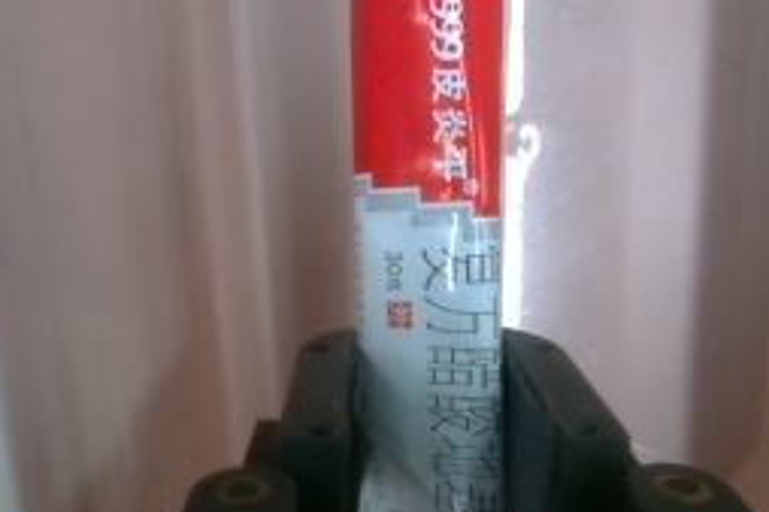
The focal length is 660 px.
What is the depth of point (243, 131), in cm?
17.2
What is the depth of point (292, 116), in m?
0.171
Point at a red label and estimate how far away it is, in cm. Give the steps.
Position in the image: (425, 22)
Endpoints: (355, 96), (501, 96)
Size in pixels = 501 - 355 = 146 px
Actual size ≈ 1.6 cm
Depth = focal length × actual size / size in pixels = 660 × 1.6 / 146 = 7.2 cm
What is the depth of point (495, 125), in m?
0.072
